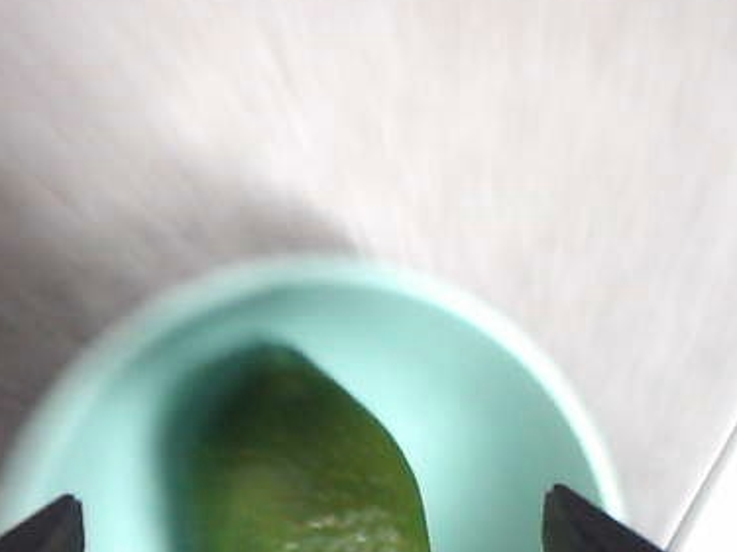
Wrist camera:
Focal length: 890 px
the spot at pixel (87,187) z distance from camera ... 22 centimeters.
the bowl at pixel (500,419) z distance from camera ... 20 centimeters.
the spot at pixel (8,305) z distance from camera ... 21 centimeters.
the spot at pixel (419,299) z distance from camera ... 18 centimeters.
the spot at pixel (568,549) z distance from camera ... 11 centimeters.
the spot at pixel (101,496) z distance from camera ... 20 centimeters.
